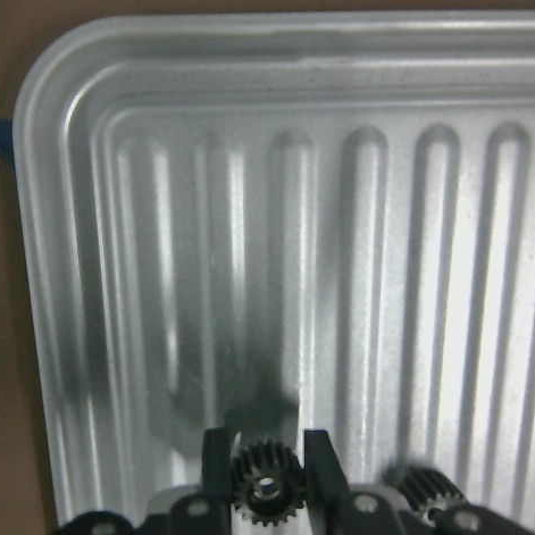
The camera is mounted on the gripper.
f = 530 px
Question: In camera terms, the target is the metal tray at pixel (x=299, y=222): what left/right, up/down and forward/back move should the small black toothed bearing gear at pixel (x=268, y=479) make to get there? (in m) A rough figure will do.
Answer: 0.01 to the right, then 0.07 up, then 0.02 forward

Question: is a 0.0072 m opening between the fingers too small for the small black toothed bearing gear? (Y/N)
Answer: Y.

